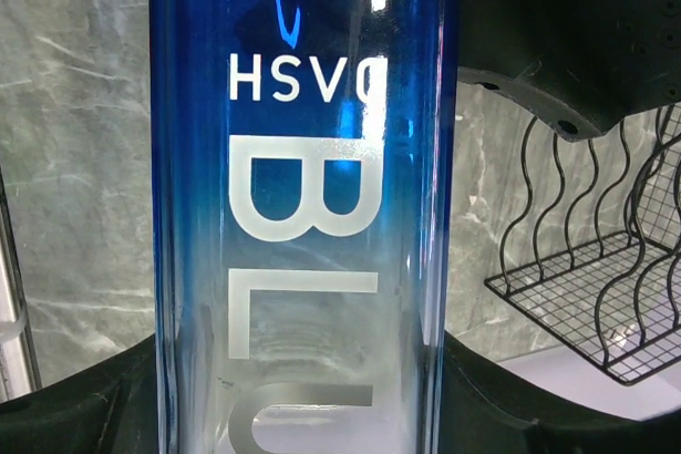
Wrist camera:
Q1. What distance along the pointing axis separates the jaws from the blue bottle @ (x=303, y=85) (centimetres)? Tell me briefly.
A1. Something like 0.6 cm.

